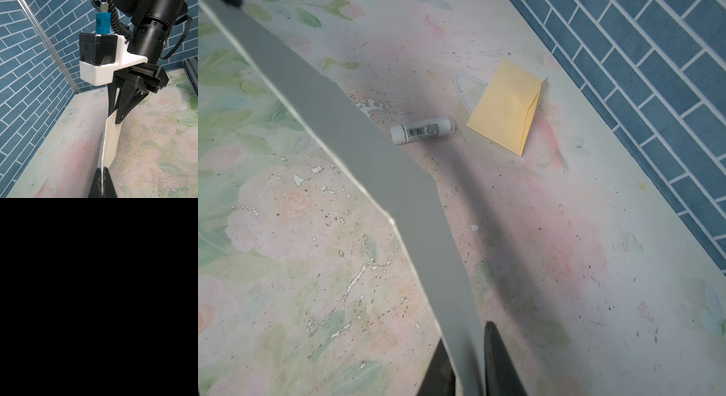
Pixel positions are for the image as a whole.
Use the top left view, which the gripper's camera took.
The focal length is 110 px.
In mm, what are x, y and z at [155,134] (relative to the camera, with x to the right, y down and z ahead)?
(190, 111, 360)

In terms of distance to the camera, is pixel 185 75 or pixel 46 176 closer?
pixel 46 176

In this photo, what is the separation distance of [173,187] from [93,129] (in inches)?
13.33

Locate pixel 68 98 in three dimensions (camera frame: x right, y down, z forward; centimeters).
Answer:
(-23.4, 0.4, 85.4)

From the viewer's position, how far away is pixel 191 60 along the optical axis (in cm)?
56.3

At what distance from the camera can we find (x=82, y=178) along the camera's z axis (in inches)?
13.95

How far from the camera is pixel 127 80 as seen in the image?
173 mm

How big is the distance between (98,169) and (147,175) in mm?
273

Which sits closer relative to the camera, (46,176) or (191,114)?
(191,114)

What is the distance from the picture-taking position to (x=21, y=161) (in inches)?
20.85

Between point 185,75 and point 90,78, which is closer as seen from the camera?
point 90,78

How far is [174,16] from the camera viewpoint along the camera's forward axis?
0.169m

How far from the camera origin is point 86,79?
124 mm

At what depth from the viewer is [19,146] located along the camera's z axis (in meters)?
0.532

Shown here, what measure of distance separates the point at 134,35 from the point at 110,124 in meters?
0.139

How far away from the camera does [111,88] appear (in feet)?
0.644

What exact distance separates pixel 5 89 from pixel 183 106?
750 mm
